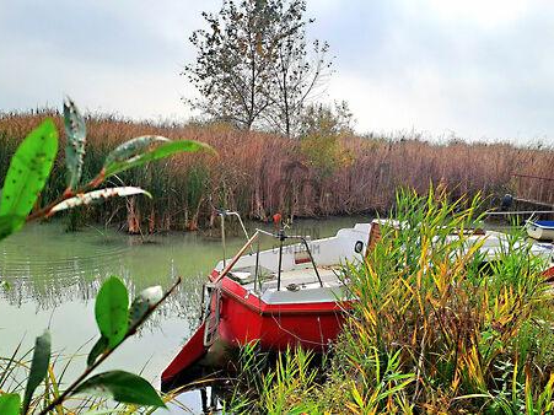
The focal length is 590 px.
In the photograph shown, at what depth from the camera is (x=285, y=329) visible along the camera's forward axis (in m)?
4.80

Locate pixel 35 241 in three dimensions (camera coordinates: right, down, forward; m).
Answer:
(-3.50, 0.49, 8.71)

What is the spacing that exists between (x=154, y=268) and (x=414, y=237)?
490cm

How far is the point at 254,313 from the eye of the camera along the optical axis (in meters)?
4.91

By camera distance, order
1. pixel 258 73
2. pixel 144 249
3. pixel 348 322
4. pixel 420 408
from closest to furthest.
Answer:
1. pixel 420 408
2. pixel 348 322
3. pixel 144 249
4. pixel 258 73

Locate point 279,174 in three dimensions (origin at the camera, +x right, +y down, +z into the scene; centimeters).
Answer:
(5, -65, 1183)

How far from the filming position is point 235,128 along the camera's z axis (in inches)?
674

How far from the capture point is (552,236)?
30.2ft

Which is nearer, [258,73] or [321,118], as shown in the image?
[321,118]

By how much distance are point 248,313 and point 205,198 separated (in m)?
5.84

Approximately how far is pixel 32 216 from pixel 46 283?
6847 millimetres

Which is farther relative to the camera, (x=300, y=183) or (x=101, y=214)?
(x=300, y=183)

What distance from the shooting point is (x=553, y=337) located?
9.05 ft

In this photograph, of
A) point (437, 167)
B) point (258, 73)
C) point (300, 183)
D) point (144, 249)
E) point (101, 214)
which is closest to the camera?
point (144, 249)

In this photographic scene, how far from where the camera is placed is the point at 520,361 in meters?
2.41

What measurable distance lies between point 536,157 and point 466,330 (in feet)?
46.2

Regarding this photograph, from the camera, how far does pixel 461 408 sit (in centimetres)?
226

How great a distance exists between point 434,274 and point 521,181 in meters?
12.3

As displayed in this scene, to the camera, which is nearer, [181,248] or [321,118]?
[181,248]

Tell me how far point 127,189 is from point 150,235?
31.3 ft

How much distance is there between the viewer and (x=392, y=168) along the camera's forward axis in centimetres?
1397

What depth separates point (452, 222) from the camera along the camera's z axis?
3.34 metres

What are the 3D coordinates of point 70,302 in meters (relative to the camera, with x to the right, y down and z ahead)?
(-2.08, 0.96, 6.07)
